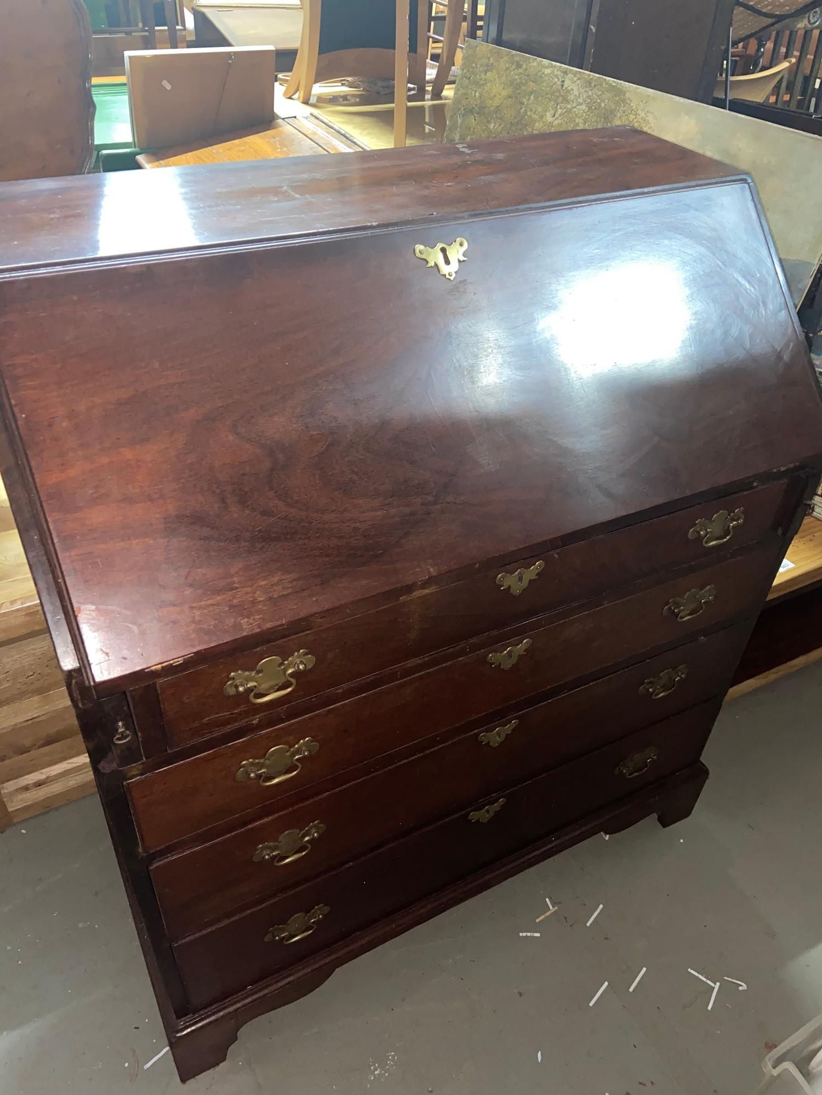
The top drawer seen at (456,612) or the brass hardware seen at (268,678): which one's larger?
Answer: The top drawer is the larger one.
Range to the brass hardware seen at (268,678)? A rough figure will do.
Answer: Depth: 1057 millimetres.
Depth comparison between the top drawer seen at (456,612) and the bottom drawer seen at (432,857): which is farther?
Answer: It's the bottom drawer.
